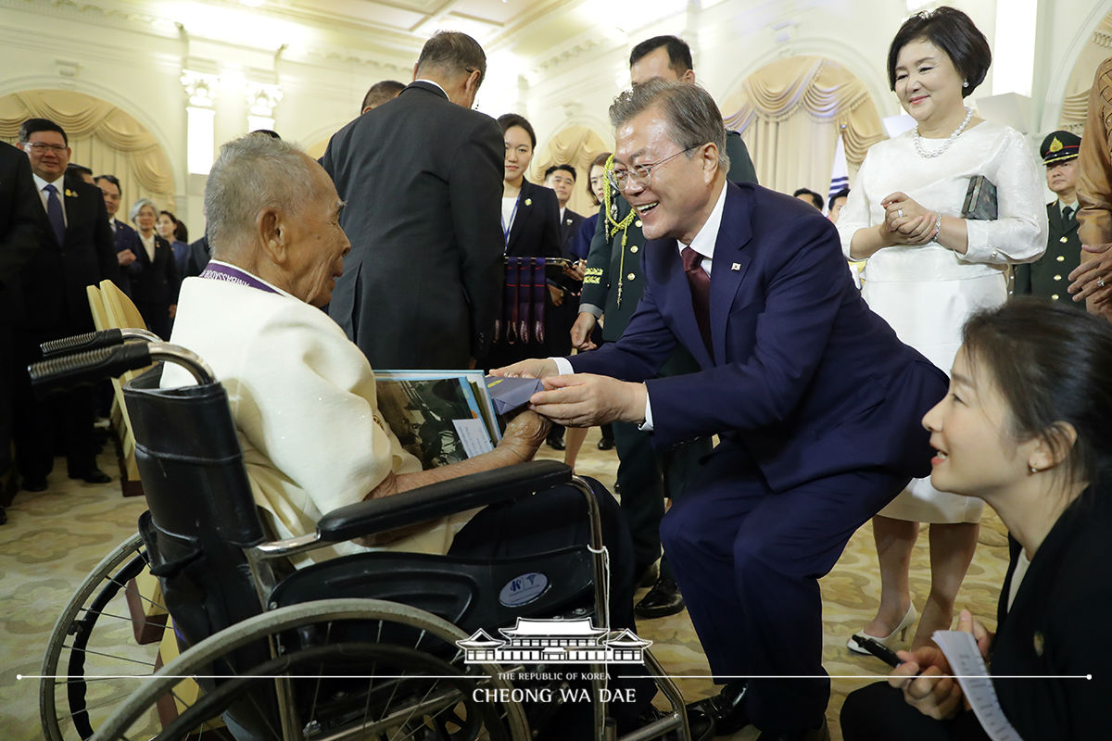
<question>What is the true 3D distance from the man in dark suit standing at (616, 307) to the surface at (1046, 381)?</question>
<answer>roughly 168.0 centimetres</answer>
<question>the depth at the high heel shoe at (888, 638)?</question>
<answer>roughly 246.5 centimetres</answer>
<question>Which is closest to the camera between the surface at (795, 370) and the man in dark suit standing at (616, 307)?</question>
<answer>the surface at (795, 370)</answer>
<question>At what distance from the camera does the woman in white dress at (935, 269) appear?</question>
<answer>roughly 244.1 centimetres</answer>
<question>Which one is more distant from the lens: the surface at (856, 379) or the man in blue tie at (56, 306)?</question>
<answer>the man in blue tie at (56, 306)</answer>
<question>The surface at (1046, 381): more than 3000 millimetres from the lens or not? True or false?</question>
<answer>false</answer>
